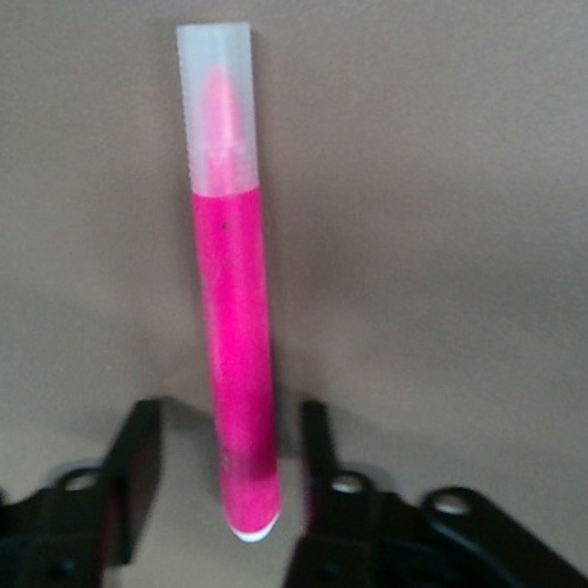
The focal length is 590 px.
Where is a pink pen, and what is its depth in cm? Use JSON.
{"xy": [216, 49], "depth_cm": 11.6}
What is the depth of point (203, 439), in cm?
16.2
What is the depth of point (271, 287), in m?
0.146
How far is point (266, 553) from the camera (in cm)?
17.4
